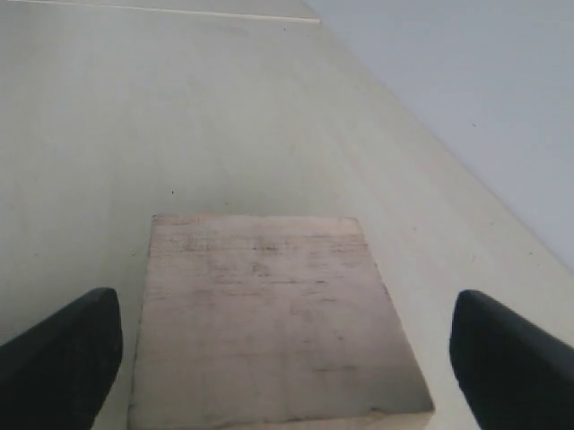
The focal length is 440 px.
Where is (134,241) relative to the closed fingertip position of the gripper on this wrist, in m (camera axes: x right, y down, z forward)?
(-0.084, -0.009, 0.128)

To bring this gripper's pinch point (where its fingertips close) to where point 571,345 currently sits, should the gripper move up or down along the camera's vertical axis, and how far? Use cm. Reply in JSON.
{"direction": "down", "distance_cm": 4.5}

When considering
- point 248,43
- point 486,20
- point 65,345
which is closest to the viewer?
point 65,345

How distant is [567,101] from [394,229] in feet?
0.45

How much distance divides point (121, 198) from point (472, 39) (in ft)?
0.98

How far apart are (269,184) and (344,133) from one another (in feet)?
0.35

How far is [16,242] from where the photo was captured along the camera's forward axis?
23.7 centimetres

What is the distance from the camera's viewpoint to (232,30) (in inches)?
21.10

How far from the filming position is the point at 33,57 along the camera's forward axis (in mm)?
405

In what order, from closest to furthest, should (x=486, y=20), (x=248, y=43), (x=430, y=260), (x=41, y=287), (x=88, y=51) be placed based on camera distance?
1. (x=41, y=287)
2. (x=430, y=260)
3. (x=486, y=20)
4. (x=88, y=51)
5. (x=248, y=43)

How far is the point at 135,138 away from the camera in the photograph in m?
0.33

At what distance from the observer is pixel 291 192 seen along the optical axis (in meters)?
0.30

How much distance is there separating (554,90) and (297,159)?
0.588 feet

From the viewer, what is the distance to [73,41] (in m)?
0.45

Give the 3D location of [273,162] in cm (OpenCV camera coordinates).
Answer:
(-1.0, -2.8, 32.9)

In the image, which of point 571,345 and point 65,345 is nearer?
point 65,345

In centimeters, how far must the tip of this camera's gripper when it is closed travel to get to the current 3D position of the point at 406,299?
14.3

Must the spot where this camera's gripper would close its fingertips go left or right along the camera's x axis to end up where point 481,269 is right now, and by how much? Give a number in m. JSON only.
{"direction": "right", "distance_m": 0.120}

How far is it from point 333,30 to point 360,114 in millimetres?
224

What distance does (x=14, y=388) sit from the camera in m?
0.07

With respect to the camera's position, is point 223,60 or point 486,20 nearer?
point 486,20

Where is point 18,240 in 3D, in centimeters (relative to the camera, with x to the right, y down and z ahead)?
(-14.3, 2.2, 23.8)

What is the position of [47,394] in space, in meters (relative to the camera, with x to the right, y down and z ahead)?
(-0.046, 0.037, 0.085)

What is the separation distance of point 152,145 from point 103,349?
234 mm

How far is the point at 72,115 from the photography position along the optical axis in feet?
1.11

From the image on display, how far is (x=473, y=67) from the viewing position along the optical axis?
0.36 m

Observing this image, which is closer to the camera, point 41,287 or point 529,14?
point 41,287
